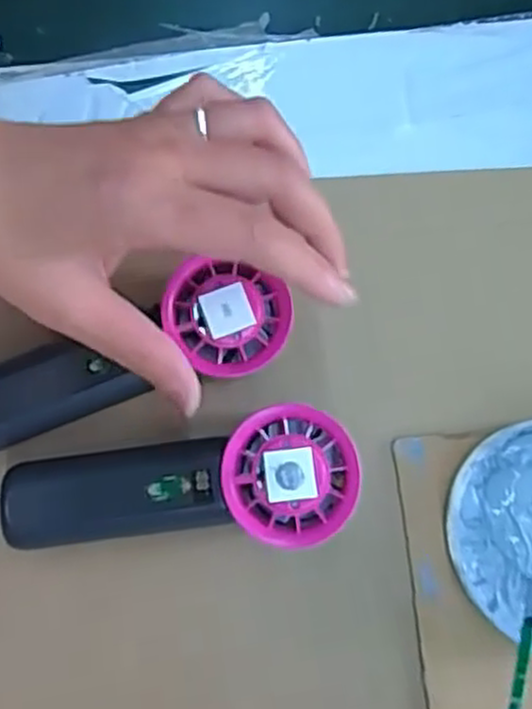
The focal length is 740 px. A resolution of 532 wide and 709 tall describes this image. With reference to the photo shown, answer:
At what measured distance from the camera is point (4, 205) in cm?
25.3

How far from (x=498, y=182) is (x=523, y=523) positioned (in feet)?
0.561

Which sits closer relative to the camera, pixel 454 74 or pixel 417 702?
pixel 417 702

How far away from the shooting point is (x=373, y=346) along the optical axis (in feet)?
1.268

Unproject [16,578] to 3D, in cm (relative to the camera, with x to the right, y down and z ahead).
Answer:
(-11.6, 10.1, 36.6)

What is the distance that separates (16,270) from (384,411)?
0.196 meters

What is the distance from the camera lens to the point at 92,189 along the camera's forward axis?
24.9cm

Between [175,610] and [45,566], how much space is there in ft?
0.212

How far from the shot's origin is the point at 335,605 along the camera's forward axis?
1.222 ft

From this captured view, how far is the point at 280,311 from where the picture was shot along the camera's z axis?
1.091 ft

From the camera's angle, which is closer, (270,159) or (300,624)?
(270,159)

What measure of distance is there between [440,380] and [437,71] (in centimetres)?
17.1

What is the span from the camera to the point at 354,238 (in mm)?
388

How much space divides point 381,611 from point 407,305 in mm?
145

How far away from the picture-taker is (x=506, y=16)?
40.6cm

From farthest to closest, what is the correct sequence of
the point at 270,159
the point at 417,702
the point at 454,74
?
the point at 454,74, the point at 417,702, the point at 270,159

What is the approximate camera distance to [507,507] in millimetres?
366

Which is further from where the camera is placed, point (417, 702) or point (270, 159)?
point (417, 702)

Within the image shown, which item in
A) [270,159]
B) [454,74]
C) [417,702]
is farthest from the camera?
[454,74]

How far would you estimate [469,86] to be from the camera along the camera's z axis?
1.312 feet

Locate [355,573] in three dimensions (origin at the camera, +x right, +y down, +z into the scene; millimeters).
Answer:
(42, 100, 374)

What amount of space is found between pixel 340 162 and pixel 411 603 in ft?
0.719

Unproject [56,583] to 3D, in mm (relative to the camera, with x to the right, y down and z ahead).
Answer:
(-98, 103, 368)
